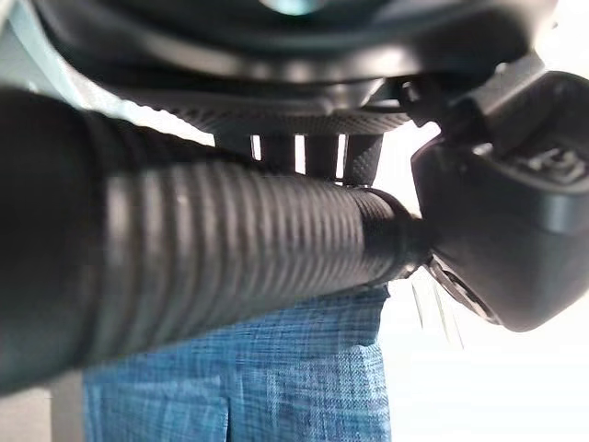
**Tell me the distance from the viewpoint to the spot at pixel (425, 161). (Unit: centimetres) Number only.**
7.4

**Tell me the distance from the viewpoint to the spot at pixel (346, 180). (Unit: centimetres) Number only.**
11.6

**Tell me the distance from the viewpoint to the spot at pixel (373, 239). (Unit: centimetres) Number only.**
7.6

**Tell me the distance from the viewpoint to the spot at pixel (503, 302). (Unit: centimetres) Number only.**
7.7

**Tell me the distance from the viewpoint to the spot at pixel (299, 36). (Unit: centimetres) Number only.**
4.5

